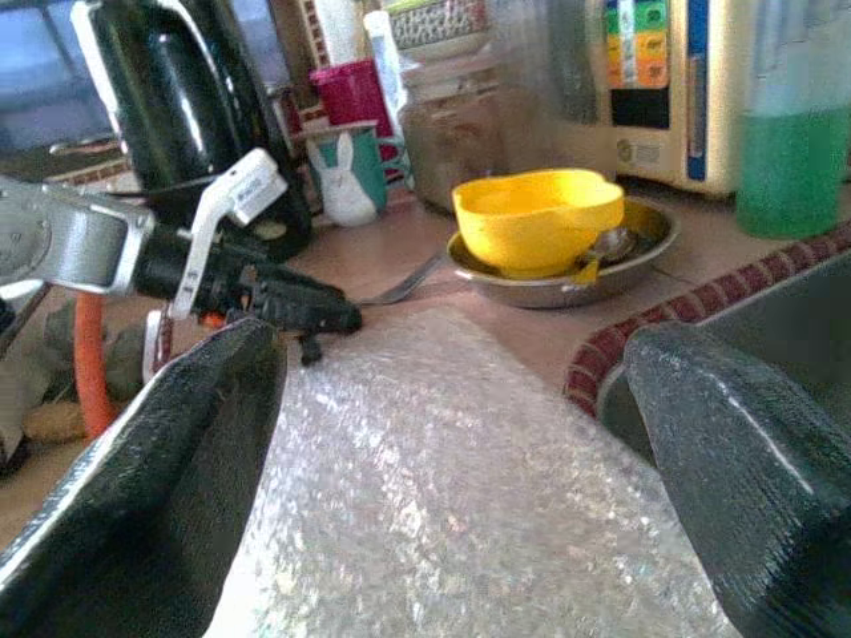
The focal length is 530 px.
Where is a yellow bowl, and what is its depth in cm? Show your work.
Pixel: (529, 222)
Edges: (462, 235), (623, 213)
Size in pixels = sqrt((623 - 462)^2 + (235 - 213)^2) = 162 px
Physical size: about 11.2 cm
Depth = focal length * physical size / size in pixels = 530 * 11.2 / 162 = 36.6 cm
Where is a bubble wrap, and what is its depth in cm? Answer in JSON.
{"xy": [439, 499], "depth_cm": 20.8}
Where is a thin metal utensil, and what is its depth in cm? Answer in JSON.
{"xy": [403, 289], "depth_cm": 42.6}
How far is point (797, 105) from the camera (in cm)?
32.5
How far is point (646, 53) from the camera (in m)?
0.413
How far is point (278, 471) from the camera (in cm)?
24.7
